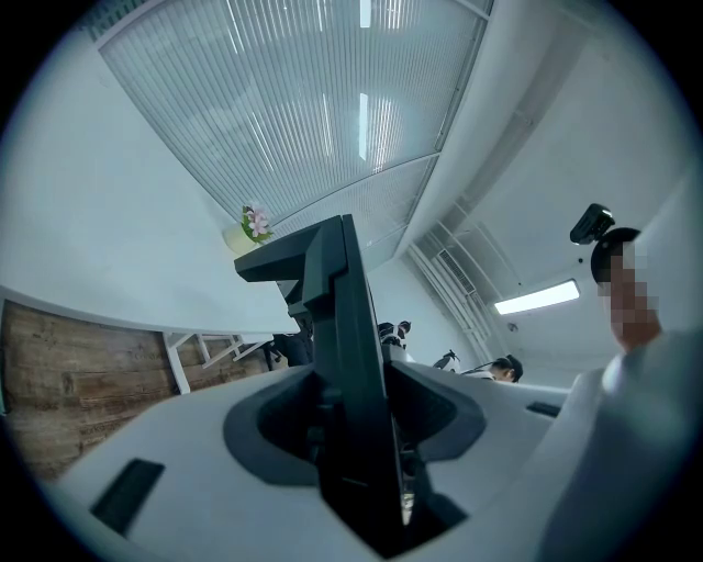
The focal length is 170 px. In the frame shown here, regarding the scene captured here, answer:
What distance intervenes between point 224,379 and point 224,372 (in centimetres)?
5.1

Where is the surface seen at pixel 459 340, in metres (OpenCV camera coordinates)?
(2.116, 1.156, 2.813)

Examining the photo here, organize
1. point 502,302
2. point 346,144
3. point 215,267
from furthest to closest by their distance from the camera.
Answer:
point 502,302 > point 346,144 > point 215,267

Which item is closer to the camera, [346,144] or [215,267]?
[215,267]

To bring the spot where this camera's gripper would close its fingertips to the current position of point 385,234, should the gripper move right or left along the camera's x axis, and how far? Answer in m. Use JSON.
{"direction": "right", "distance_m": 0.400}

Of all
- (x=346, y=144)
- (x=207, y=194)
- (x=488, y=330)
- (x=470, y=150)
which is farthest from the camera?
(x=488, y=330)

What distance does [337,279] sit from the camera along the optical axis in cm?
10.5

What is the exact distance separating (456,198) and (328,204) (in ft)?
7.16

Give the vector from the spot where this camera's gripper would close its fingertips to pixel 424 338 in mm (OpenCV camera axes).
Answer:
(1328, 988, 2698)

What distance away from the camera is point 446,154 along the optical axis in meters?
1.08

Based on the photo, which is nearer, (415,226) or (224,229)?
(224,229)

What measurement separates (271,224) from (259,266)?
0.89m

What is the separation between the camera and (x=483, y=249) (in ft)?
7.13

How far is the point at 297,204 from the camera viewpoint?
2.889ft

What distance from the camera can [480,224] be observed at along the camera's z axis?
2007 millimetres

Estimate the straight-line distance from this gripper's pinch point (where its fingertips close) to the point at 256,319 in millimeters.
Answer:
419

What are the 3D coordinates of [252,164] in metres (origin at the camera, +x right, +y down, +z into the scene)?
(-0.408, -0.485, 0.534)

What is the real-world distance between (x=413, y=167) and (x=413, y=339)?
104.54 inches

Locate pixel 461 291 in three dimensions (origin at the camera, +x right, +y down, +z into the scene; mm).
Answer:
(1873, 160, 2513)

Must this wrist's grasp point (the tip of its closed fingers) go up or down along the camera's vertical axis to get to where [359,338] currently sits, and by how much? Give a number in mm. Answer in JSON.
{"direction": "up", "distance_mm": 22}

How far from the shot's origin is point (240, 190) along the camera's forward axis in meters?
0.60

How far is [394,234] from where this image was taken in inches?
84.23

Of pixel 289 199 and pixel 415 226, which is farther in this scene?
pixel 415 226

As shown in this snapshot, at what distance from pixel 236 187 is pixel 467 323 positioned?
11.368 ft

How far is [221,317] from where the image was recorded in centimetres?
28.2

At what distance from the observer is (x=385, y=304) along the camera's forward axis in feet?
9.64

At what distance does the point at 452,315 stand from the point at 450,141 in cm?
293.4
